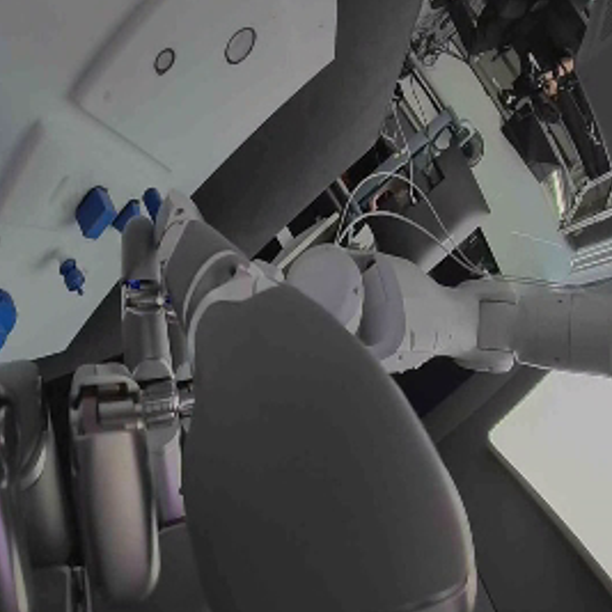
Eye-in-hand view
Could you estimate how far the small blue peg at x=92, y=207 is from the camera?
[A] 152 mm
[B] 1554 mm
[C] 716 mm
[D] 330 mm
[A] 152 mm
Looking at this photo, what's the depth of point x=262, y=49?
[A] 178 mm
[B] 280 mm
[A] 178 mm
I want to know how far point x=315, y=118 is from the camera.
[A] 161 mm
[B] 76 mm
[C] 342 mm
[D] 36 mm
[C] 342 mm
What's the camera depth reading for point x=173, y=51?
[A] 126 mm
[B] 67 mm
[A] 126 mm
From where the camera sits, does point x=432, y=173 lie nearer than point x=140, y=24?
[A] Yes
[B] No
[B] No
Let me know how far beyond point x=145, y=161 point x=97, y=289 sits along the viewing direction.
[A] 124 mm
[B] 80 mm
[B] 80 mm
